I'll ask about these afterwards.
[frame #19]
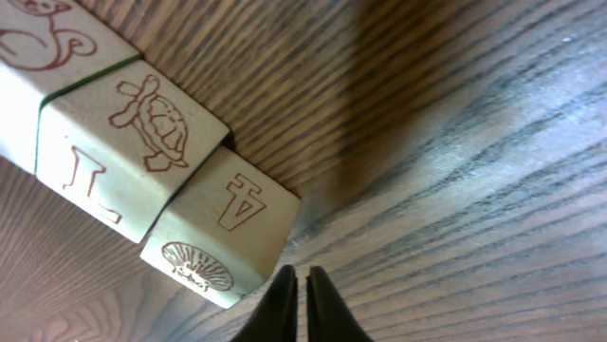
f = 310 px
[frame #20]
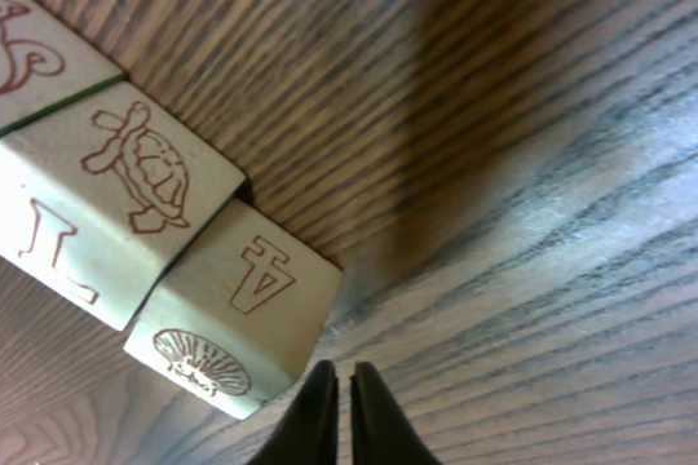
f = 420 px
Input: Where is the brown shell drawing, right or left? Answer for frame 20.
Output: left
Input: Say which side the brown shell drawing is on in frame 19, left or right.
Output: left
